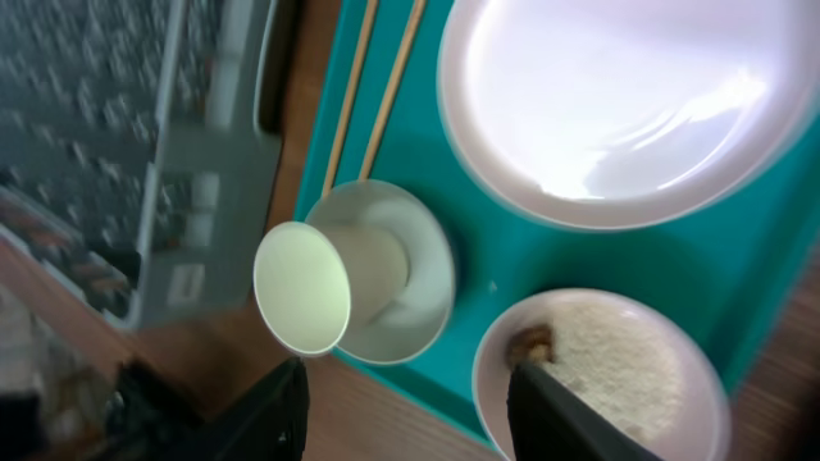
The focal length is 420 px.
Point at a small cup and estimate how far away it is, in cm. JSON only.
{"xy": [331, 269], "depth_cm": 23.4}
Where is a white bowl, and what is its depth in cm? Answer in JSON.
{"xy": [696, 441], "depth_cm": 20.5}
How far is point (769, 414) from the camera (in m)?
0.217
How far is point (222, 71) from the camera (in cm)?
29.1
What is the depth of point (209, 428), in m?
0.062
